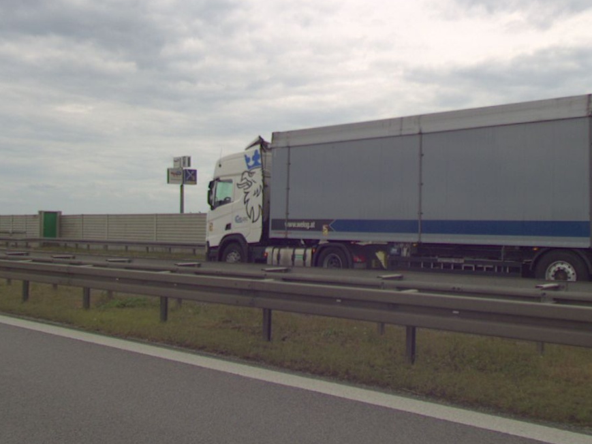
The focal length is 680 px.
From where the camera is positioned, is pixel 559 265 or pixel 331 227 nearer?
pixel 559 265

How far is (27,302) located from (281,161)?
838cm

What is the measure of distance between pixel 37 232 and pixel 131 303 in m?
36.6

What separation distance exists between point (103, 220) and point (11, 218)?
10625mm

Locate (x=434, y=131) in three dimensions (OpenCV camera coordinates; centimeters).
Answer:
(311, -199, 1509)

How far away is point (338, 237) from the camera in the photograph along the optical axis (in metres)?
16.9

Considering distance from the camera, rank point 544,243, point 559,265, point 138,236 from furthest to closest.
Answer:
point 138,236, point 559,265, point 544,243

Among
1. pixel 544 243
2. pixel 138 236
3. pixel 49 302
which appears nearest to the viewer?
pixel 49 302

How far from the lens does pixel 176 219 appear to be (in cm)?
3667

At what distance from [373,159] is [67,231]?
33627 mm

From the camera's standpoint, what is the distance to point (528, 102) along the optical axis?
13.6m

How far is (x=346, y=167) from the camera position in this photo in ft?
54.9

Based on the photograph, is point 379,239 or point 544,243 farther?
point 379,239

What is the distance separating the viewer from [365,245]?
63.6 feet

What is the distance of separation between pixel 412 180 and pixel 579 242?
3.98 meters

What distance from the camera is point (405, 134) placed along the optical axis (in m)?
15.5

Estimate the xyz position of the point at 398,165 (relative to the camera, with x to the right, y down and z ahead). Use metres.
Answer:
(2.39, -1.28, 15.70)

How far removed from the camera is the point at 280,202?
18.4 meters

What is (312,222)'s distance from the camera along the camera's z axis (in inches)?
689

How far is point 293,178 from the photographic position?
59.4ft

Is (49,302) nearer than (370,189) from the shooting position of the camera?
Yes

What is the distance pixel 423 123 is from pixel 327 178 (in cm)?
401

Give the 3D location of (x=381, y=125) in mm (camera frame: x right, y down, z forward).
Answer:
(2031, -2235, 16072)
